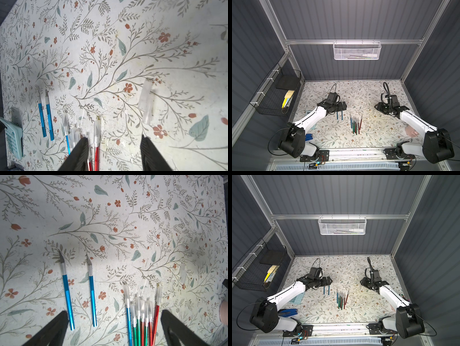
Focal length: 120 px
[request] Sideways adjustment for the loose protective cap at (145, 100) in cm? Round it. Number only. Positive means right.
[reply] 4
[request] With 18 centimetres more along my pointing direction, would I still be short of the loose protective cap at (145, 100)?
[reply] no
